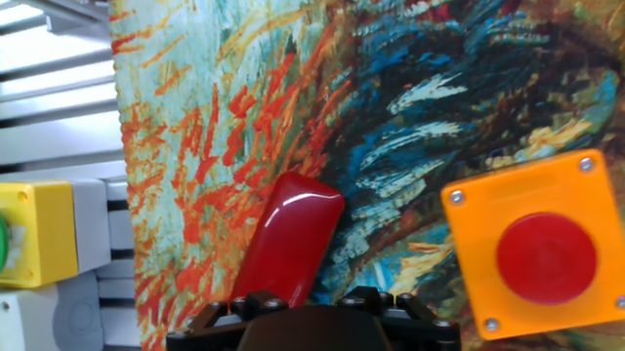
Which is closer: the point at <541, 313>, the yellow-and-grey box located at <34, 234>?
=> The point at <541, 313> is the nearer one.
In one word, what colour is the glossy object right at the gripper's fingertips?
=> Red
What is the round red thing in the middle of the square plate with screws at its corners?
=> A red push button
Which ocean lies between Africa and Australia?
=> The Indian Ocean lies between Africa and Australia.
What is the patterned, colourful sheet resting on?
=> It is lying on a surface of pale metal slats or rails.
